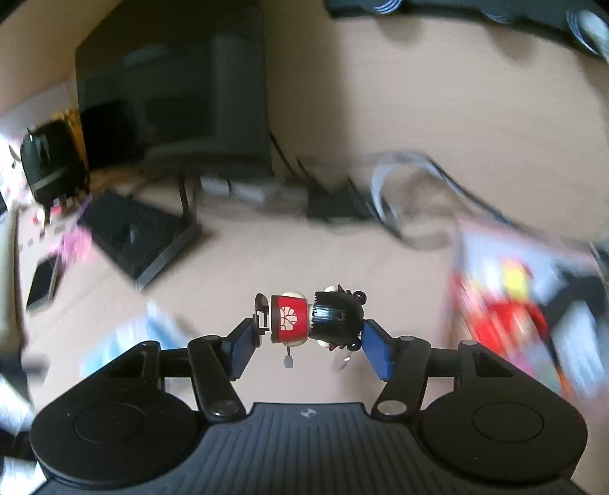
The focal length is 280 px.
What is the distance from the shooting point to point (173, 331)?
0.775 feet

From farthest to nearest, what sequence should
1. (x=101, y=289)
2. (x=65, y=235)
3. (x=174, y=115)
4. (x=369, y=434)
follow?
(x=65, y=235), (x=174, y=115), (x=101, y=289), (x=369, y=434)

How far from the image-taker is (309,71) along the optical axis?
361mm

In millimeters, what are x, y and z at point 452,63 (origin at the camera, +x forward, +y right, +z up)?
(251, 173, 236)

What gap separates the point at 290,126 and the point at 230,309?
1.025 ft

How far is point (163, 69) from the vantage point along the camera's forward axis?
0.338 metres

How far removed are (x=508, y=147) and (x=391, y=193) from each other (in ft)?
0.614

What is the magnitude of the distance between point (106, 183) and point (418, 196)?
0.866 metres

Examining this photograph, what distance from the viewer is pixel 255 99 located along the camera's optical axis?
0.958 ft

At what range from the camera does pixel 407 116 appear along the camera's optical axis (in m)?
0.327

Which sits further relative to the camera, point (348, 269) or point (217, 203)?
point (217, 203)

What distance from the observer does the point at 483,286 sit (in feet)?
0.754

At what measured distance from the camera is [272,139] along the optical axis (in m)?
0.468

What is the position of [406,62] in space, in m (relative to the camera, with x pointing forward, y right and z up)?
(0.283, 0.123, 0.249)

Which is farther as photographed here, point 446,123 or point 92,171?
point 92,171

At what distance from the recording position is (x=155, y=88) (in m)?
0.368

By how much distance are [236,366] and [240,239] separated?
1.016 ft

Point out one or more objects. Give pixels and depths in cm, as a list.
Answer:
- pink box (533, 305): 18.5 cm
- little doll (318, 320): 13.2 cm
- desk (267, 267): 34.0 cm
